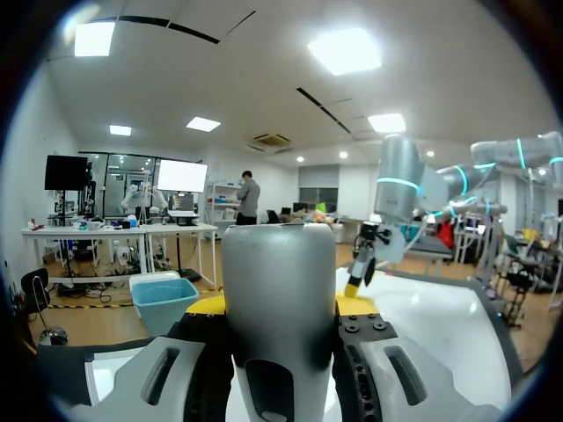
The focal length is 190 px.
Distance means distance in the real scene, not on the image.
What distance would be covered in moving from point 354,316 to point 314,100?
294.7 cm

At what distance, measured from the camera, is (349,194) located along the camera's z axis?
539.5 centimetres

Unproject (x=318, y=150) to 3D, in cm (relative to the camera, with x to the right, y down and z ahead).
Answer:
(82.6, -173.9, 456.4)

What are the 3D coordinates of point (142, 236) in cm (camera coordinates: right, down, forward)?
(-130.4, 16.5, 131.5)

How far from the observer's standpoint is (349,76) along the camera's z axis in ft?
5.496

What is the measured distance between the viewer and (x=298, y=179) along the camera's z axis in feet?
20.931

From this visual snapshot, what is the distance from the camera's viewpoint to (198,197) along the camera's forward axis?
4.912 m

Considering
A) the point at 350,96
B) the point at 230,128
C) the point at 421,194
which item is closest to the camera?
the point at 421,194

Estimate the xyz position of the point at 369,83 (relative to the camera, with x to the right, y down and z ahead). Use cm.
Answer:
(105.3, -170.4, 174.0)

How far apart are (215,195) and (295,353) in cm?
505.9

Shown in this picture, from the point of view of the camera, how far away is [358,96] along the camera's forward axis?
6.820 ft

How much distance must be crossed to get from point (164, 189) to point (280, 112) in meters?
2.237

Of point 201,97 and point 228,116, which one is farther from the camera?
point 228,116

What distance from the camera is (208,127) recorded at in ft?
10.896

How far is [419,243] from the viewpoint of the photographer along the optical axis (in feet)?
4.820

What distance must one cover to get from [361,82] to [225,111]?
2.252 meters

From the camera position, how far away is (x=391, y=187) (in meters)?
0.341

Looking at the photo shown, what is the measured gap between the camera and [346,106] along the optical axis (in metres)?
2.439

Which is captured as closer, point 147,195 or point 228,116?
point 147,195

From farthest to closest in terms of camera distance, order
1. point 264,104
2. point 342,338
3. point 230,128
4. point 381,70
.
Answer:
point 230,128
point 264,104
point 381,70
point 342,338

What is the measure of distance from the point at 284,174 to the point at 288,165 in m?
0.340

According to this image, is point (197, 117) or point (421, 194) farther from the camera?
point (197, 117)

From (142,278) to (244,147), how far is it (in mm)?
4306
